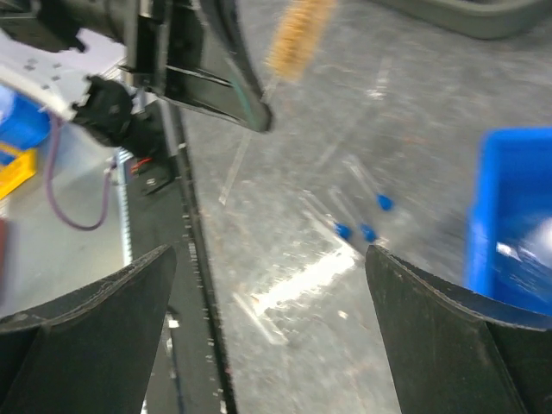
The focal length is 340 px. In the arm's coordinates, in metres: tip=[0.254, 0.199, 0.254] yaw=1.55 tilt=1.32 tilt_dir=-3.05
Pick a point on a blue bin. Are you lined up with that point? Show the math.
Blue bin: pixel (514, 181)
Going straight down, the gripper lands at: (368, 316)
Gap right in the image: about 0.160 m
Gap up in the image: about 0.115 m
Image right, in the arm's axes = (cos(yaw), sin(yaw)) = (cos(1.55), sin(1.55)) = (0.021, 1.000)
Image up, in the arm's axes = (-sin(yaw), cos(yaw)) = (-1.000, 0.021)
Move = gap right * image right + gap up * image up = 0.160 * (0.021, 1.000) + 0.115 * (-1.000, 0.021) = (-0.112, 0.162) m
New position = tip + move = (0.254, 0.199) + (-0.112, 0.162) = (0.142, 0.361) m
Length of the move = sqrt((-0.112)^2 + 0.162^2) = 0.197 m
Lined up (within 0.02 m)? 0.197 >= 0.02, so no
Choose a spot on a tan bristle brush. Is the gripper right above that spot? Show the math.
Tan bristle brush: pixel (305, 19)
Going straight down, the gripper lands at: (368, 316)
Gap right in the image: about 0.027 m (measured in the arm's xy plane; from this camera angle, the point appears left of the landing spot)
Gap up in the image: about 0.131 m
Image right, in the arm's axes = (cos(yaw), sin(yaw)) = (cos(1.55), sin(1.55)) = (0.021, 1.000)
Image up, in the arm's axes = (-sin(yaw), cos(yaw)) = (-1.000, 0.021)
Move = gap right * image right + gap up * image up = 0.027 * (0.021, 1.000) + 0.131 * (-1.000, 0.021) = (-0.130, 0.030) m
New position = tip + move = (0.254, 0.199) + (-0.130, 0.030) = (0.124, 0.229) m
Length of the move = sqrt((-0.130)^2 + 0.030^2) = 0.133 m
Lined up (within 0.02 m)? 0.133 >= 0.02, so no
